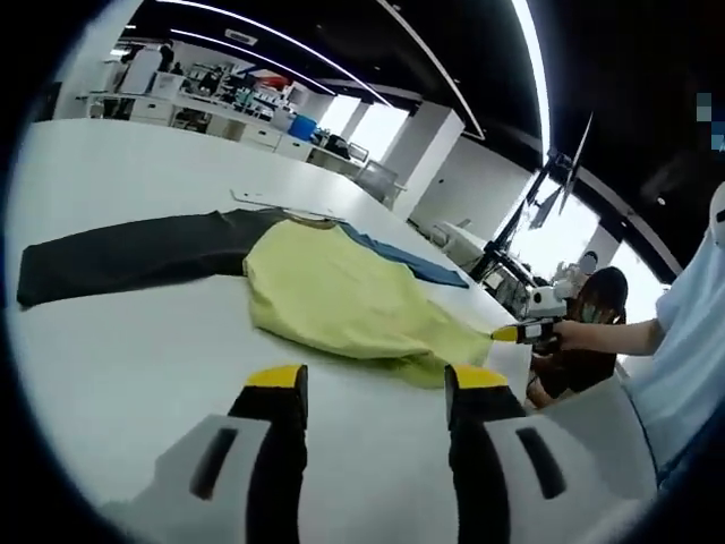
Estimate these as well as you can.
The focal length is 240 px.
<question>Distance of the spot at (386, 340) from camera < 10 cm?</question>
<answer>nope</answer>
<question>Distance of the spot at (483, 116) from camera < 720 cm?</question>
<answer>yep</answer>
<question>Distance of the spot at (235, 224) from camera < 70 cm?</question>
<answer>yep</answer>
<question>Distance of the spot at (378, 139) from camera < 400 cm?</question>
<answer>nope</answer>
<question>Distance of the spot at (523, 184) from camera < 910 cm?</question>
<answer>yep</answer>
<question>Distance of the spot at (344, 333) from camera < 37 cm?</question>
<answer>yep</answer>
